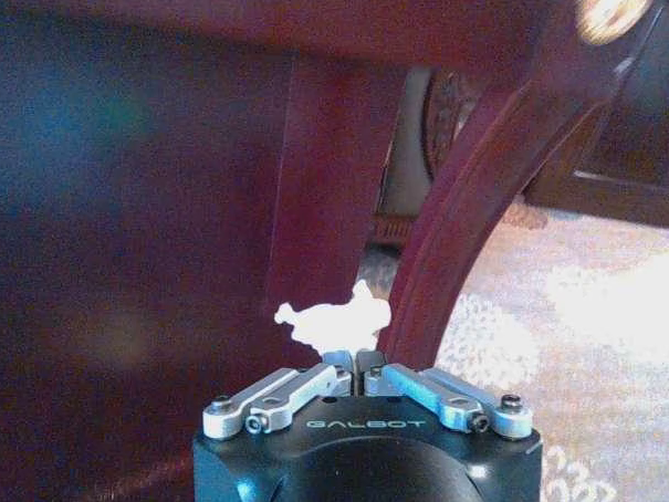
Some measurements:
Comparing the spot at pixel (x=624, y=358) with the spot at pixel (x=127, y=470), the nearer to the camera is the spot at pixel (x=127, y=470).
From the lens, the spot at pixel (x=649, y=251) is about 168.6 centimetres away.
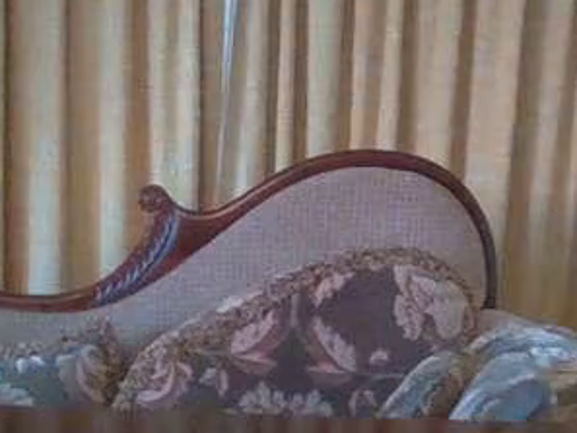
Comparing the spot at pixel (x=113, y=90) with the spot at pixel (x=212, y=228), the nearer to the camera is the spot at pixel (x=212, y=228).
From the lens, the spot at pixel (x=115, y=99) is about 224.2 centimetres away.
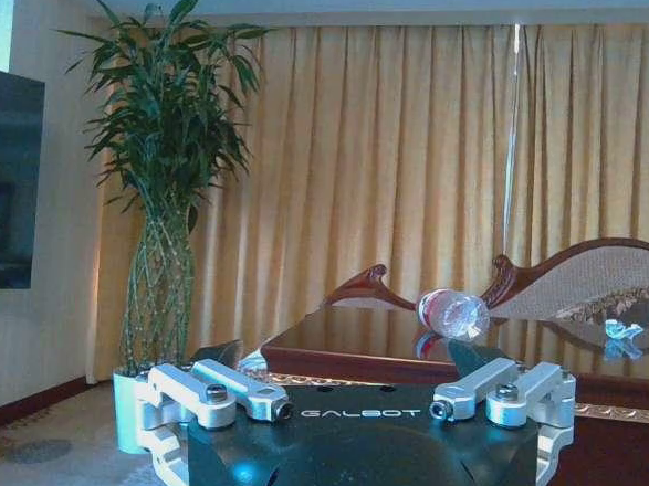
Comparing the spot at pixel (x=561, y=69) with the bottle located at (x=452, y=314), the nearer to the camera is the bottle located at (x=452, y=314).
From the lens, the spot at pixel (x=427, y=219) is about 254.0 centimetres away.
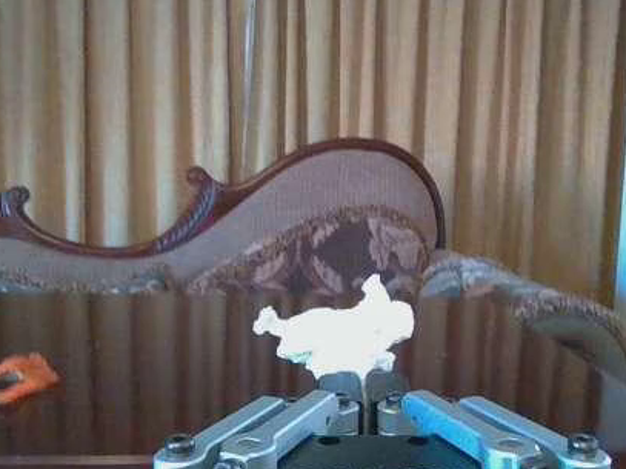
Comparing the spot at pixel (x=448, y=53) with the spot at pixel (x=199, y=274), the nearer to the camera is the spot at pixel (x=199, y=274).
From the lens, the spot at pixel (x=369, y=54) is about 245.2 centimetres away.
